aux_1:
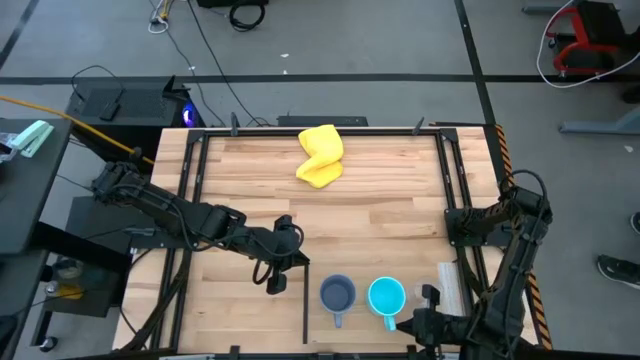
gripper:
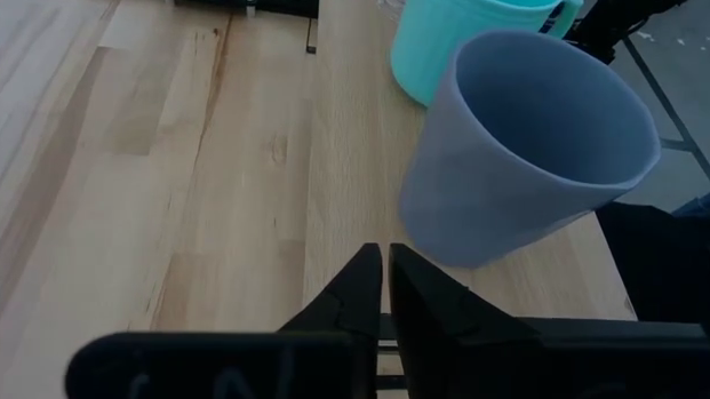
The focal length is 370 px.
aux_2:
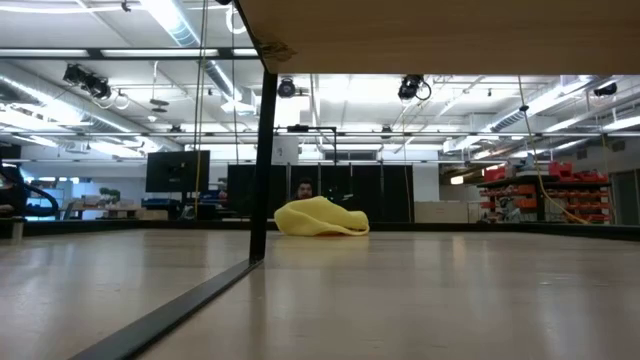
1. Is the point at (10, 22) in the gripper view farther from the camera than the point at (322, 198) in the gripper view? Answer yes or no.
yes
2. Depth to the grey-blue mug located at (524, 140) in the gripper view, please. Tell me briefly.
Depth: 19.3 cm.
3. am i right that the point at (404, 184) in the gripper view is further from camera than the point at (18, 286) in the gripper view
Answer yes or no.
no
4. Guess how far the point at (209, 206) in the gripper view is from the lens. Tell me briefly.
Around 36.2 cm.
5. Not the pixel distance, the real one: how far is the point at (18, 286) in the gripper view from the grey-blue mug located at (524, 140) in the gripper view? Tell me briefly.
They're about 38.4 cm apart.
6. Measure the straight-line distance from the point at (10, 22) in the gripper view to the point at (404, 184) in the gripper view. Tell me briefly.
About 51.5 cm.
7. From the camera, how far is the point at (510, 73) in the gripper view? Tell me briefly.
About 17.4 cm.
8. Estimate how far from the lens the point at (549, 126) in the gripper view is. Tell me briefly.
Approximately 18.1 cm.
